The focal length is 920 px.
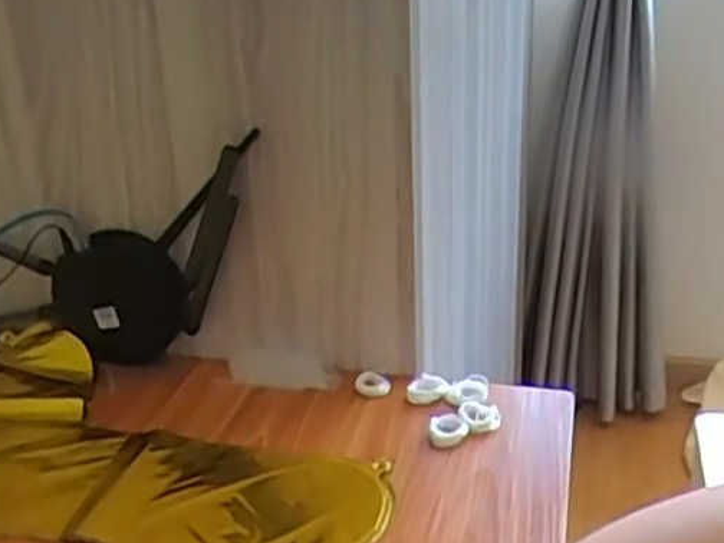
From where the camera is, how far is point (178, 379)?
0.73 m

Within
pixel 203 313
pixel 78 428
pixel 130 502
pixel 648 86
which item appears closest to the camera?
pixel 130 502

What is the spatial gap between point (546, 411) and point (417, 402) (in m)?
0.10

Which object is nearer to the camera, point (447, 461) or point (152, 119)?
point (447, 461)

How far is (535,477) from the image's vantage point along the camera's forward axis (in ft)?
2.09

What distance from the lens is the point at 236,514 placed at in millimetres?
606

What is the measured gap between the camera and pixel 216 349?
2.548 ft

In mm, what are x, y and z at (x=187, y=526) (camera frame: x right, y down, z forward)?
(-117, 171, 608)

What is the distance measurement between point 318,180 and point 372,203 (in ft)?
0.15

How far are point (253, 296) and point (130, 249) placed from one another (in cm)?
11.3

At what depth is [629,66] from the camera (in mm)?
1960

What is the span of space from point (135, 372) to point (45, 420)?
91 mm

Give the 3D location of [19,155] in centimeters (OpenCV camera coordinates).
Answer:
(-28.8, -9.7, 76.8)

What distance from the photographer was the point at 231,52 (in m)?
0.69

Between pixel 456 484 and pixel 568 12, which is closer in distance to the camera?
pixel 456 484

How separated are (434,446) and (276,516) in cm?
12.9

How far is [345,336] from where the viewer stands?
0.76 meters

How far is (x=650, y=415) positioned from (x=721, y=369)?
18.7 cm

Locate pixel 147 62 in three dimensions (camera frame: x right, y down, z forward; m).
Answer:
(-0.164, -0.160, 0.702)

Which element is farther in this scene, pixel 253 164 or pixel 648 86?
pixel 648 86

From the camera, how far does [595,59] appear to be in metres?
2.04

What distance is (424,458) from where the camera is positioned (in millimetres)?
650

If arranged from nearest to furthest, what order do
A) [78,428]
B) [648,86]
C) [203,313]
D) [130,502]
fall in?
[130,502]
[78,428]
[203,313]
[648,86]
